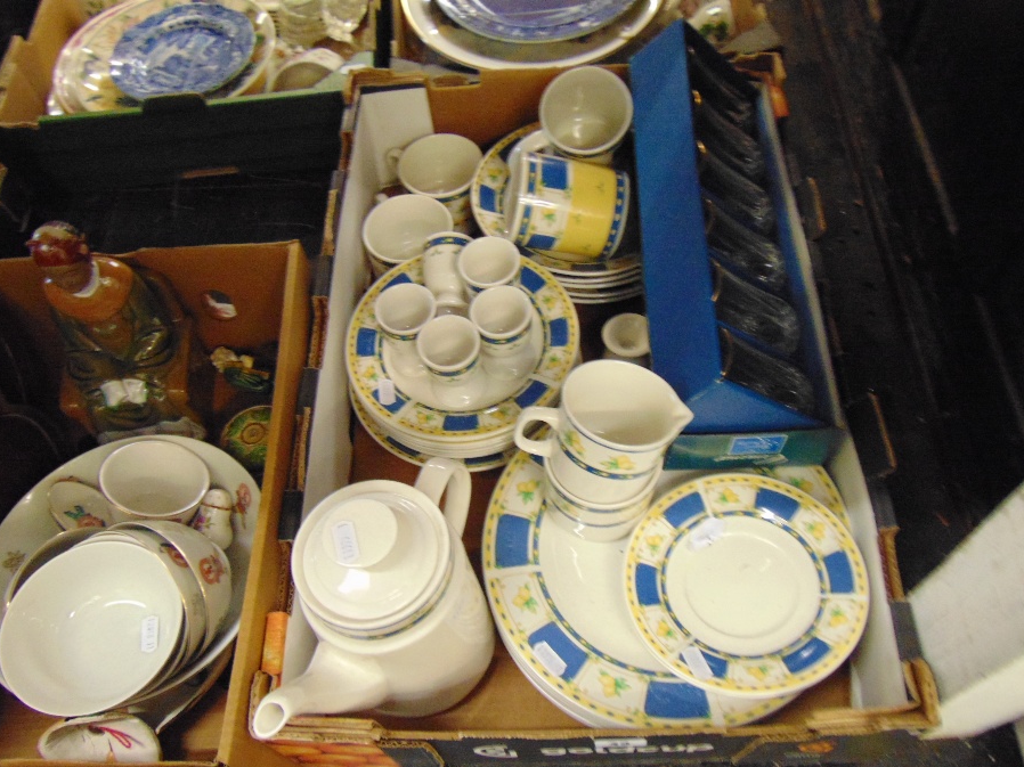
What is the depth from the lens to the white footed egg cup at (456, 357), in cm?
78.1
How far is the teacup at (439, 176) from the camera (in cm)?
102.2
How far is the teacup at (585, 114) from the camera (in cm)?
95.0
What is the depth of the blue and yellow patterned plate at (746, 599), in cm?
72.3
